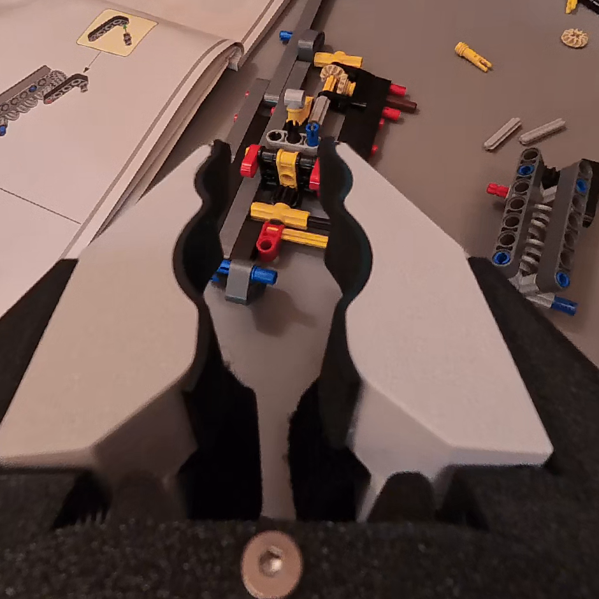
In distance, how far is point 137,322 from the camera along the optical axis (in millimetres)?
82

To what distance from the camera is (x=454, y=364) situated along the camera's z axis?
79 mm

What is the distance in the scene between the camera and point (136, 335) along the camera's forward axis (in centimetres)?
8.1

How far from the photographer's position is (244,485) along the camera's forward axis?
0.175 m

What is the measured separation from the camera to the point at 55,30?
0.797 ft

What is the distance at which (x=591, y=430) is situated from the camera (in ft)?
0.236

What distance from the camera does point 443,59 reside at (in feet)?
0.826
